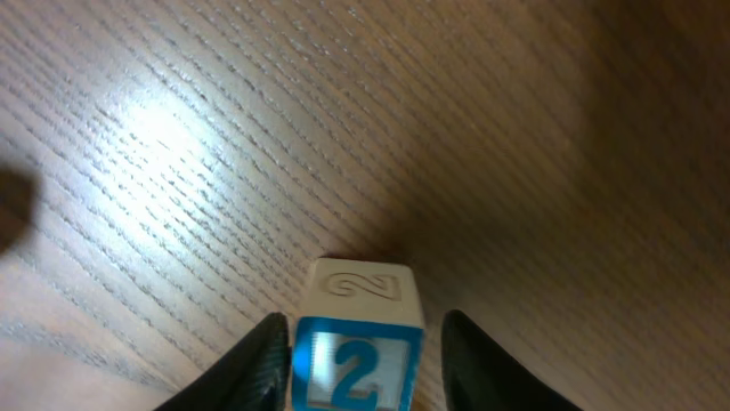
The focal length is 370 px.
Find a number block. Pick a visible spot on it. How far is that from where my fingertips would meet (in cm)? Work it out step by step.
Where the fingertips would meet: at (360, 339), depth: about 9.5 cm
Number block: at (361, 323), depth: about 8.2 cm
Ahead = object depth - fingertip depth = 8.2 - 9.5 = -1.3 cm
Right of the fingertips: about 0.0 cm
Down from the fingertips: about -0.8 cm
Total distance = sqrt(ahead^2 + right^2 + down^2) = sqrt((-1.3)^2 + 0.0^2 + (-0.8)^2) = 1.5 cm
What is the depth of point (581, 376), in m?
0.124
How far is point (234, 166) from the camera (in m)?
0.105
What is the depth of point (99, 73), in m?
0.098
